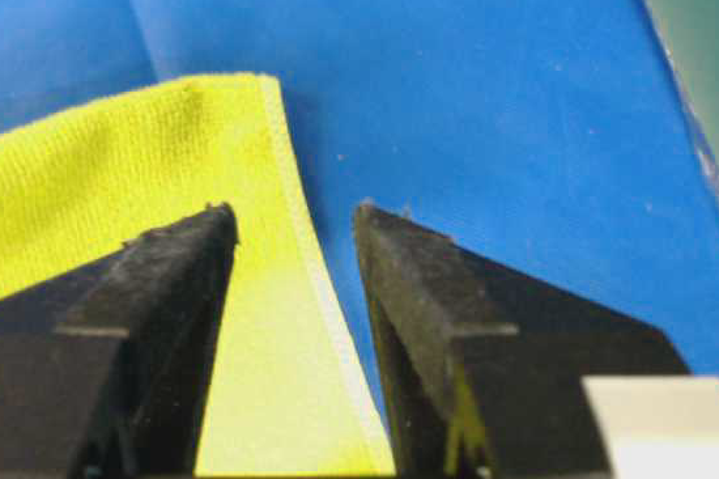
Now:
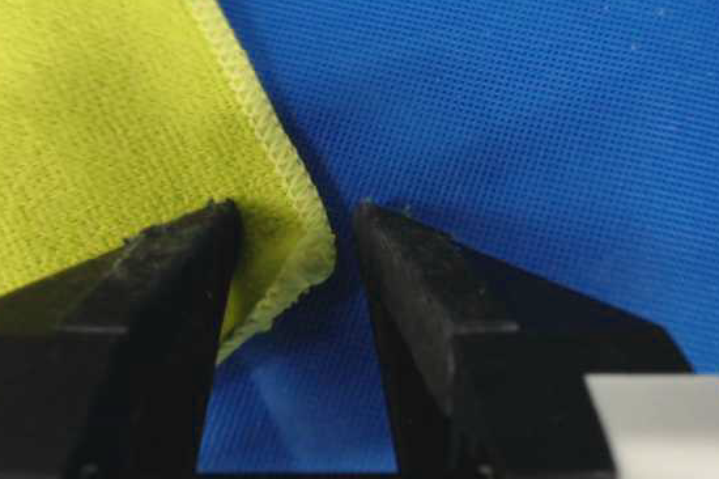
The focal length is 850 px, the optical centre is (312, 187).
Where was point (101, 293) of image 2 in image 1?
on the gripper
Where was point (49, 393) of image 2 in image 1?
on the gripper
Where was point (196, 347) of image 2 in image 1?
on the gripper
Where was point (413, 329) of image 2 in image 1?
on the gripper
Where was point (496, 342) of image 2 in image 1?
on the gripper
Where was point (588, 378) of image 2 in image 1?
on the gripper
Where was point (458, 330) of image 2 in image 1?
on the gripper
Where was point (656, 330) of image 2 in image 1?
on the gripper
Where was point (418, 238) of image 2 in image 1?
on the gripper
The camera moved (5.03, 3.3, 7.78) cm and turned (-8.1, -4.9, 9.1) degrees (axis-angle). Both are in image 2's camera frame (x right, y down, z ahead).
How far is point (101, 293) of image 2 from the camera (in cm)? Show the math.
In image 1: it moves with the camera, so can't triangulate
Estimated depth ~ 9.8 cm
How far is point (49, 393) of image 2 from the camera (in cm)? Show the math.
In image 1: it moves with the camera, so can't triangulate
Estimated depth ~ 7.7 cm
